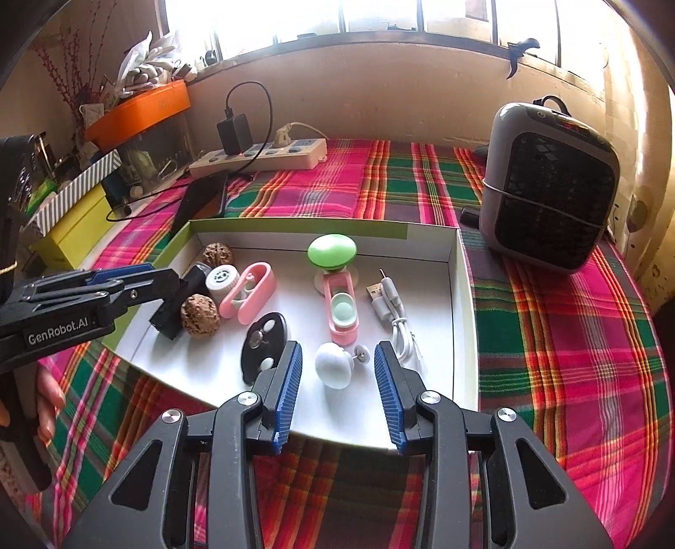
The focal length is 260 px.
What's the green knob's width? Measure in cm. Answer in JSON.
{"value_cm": 3.3}
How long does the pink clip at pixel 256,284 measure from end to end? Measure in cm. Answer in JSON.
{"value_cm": 4.6}
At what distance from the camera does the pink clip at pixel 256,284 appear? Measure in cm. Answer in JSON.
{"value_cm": 19.1}
